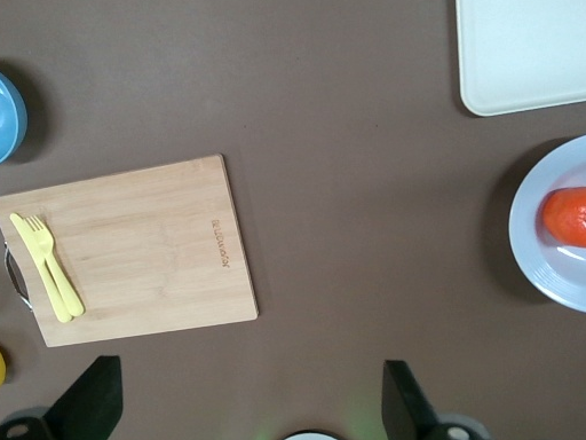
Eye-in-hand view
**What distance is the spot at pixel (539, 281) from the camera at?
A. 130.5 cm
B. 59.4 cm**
B

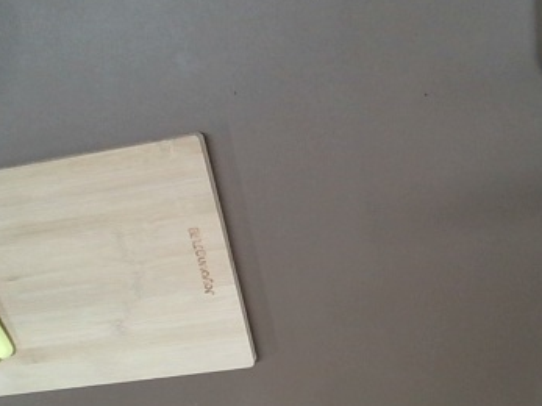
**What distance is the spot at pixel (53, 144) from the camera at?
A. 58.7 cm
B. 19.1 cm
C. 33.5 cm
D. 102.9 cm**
A

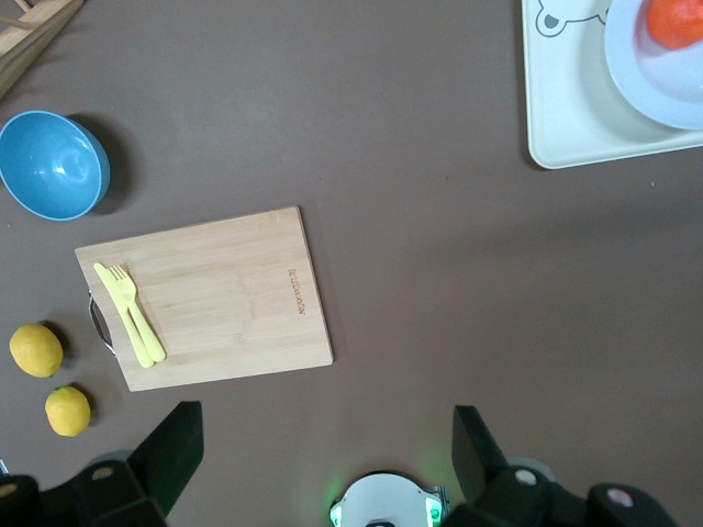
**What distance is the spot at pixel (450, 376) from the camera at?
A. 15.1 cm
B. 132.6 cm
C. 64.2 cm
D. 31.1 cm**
C

